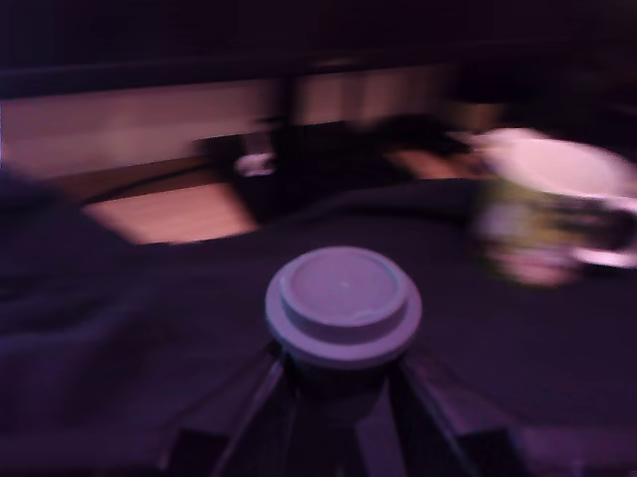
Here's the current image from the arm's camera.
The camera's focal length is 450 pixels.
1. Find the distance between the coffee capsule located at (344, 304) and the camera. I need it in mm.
around 95 mm
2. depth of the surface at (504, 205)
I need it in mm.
around 290 mm
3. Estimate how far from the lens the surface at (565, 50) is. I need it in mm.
around 462 mm
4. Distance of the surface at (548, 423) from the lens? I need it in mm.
around 224 mm
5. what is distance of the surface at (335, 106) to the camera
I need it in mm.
around 538 mm
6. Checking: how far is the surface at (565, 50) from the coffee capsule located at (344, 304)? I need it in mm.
around 489 mm
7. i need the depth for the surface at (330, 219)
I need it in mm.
around 343 mm
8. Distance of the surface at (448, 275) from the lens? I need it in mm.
around 312 mm
